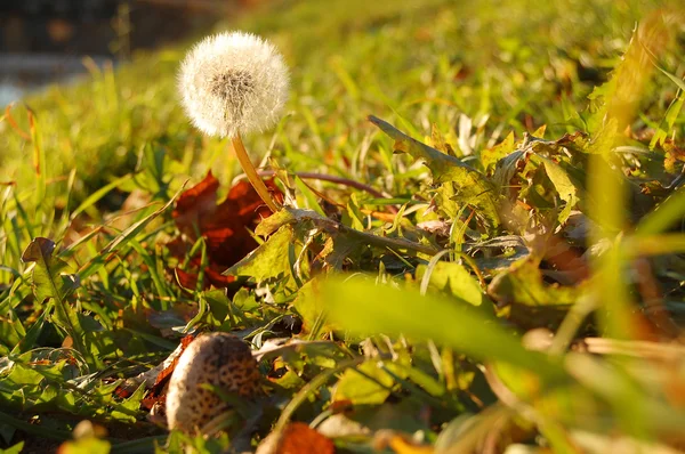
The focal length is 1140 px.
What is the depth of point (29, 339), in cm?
42.1
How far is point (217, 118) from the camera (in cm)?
39.9
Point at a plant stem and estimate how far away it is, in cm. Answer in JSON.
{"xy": [332, 180], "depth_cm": 47.1}
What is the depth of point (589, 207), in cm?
37.7
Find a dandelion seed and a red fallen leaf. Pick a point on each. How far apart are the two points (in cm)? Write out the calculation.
Dandelion seed: at (235, 91), depth ~ 39.6 cm
Red fallen leaf: at (217, 227), depth ~ 46.9 cm
Offset in the image plane ~ 4.9 cm
Depth offset = 46.9 - 39.6 = 7.3 cm
Straight-line distance = sqrt(offset in the image plane**2 + depth offset**2) = sqrt(4.9**2 + 7.3**2) = 8.8 cm
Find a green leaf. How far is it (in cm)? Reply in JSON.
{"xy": [429, 323], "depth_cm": 24.8}
